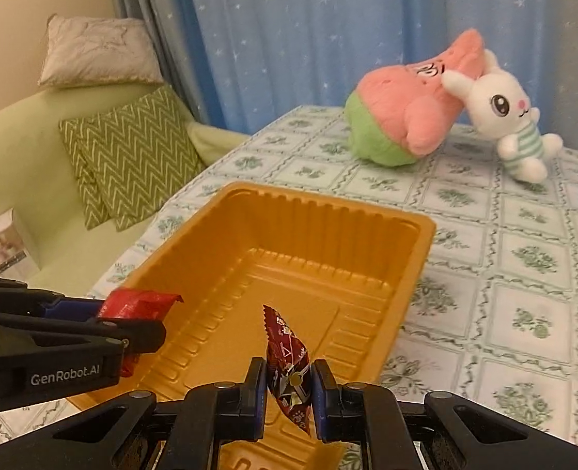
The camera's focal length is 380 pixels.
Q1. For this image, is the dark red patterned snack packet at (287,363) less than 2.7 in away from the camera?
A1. No

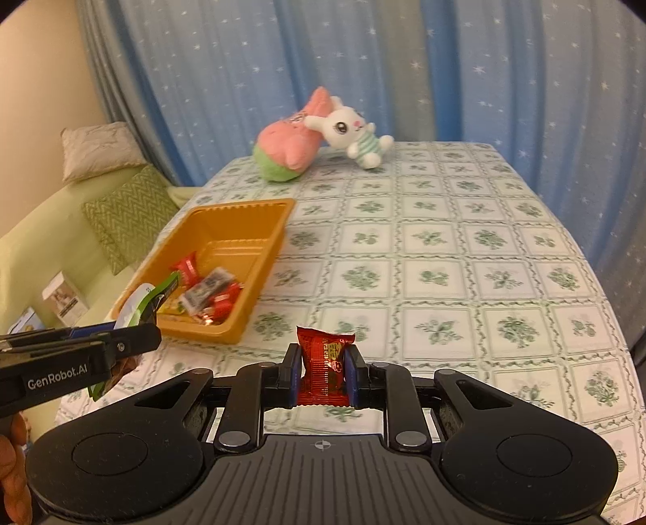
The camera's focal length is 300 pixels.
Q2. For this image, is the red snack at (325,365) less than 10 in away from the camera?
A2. Yes

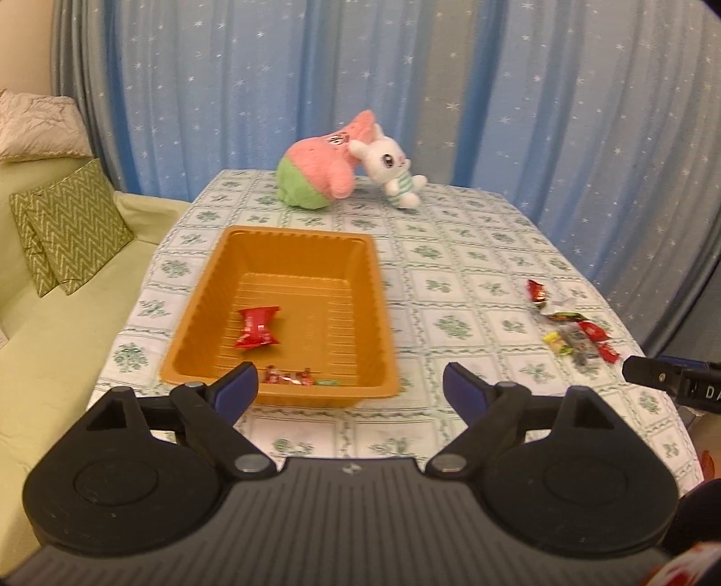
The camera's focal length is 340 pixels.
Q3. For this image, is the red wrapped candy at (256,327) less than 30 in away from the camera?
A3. Yes

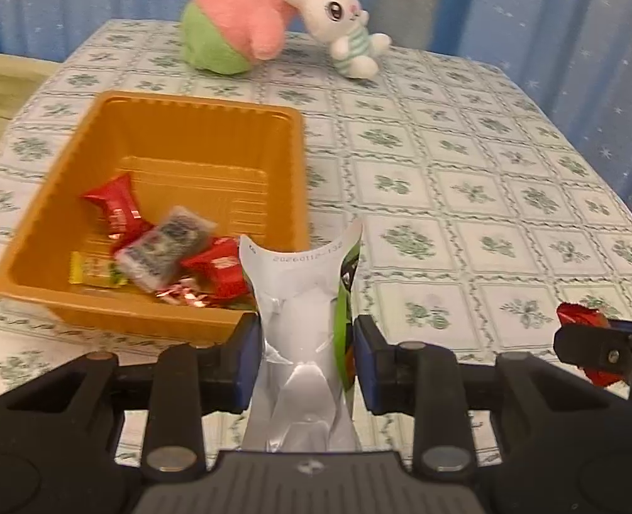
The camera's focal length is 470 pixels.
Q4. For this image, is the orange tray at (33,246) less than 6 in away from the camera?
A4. No

